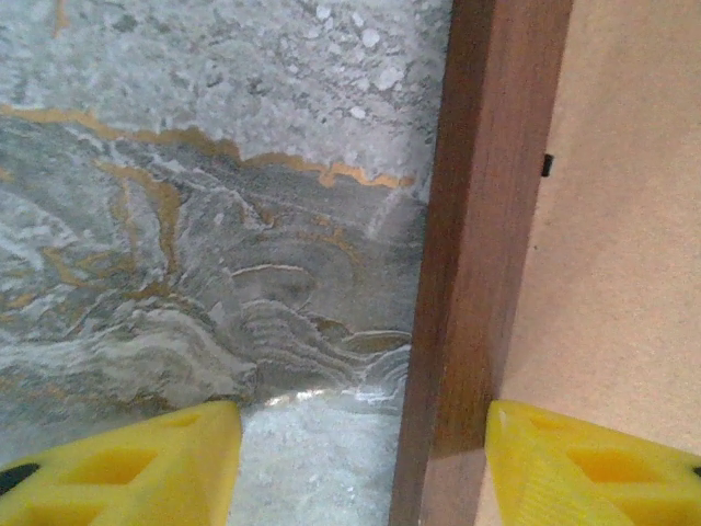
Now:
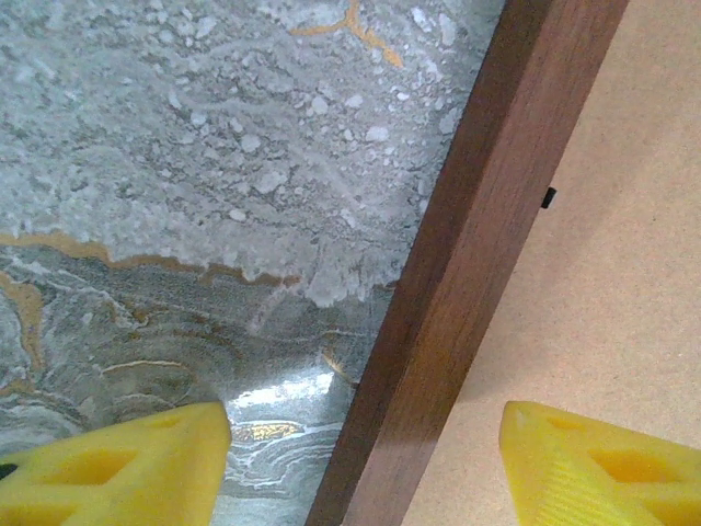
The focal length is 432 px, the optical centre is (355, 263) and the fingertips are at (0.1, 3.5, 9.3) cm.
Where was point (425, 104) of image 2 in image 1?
out of view
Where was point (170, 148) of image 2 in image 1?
[297, 43]
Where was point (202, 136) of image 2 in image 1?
[326, 30]
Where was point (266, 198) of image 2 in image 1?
[384, 96]
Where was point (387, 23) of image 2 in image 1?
out of view
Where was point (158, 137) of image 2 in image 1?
[286, 31]
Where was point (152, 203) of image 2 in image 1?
[280, 99]
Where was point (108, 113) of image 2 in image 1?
[242, 6]
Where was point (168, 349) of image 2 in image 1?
[291, 252]
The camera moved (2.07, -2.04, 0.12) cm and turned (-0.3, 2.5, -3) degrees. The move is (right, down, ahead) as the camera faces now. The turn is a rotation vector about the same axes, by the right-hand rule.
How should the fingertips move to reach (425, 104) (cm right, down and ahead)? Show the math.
Match in image 1: out of view, so can't triangulate
Depth by eye ≈ 8.5 cm
Right of the camera = (x − centre x) × depth / focal length = (425 − 355) × 8.5 / 432 = 1.4 cm
Down from the camera = (y − centre y) × depth / focal length = (104 − 263) × 8.5 / 432 = -3.1 cm
Offset = (right, down, depth) − fingertips = (1.4, -3.1, 8.5) − (0.1, 3.5, 9.3) = (1.3, -6.6, -0.8) cm
Between the fingers? no
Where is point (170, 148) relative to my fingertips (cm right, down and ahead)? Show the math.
Match in image 1: (297, 43)
Lens distortion: small
Without the rotation = (297, 43) rotated by (0.3, -2.5, 3) degrees = (289, 35)
Disparity in x = 289 − 170 = 119 px
Pixels from centre = 289 − 355 = -66 px
Depth = (focal length × move right − pixels from centre × move ahead) / disparity = (432 × 2.07 − (-66) × 0.12) / 119 = (894.24 − (-7.92)) / 119 = 902.16 / 119 = 7.6 cm
Right of the camera = (x − centre x) × depth / focal length = (170 − 355) × 7.6 / 432 = -3.3 cm
Down from the camera = (y − centre y) × depth / focal length = (148 − 263) × 7.6 / 432 = -2.0 cm
Offset = (right, down, depth) − fingertips = (-3.3, -2.0, 7.6) − (0.1, 3.5, 9.3) = (-3.4, -5.5, -1.7) cm
Between the fingers? no
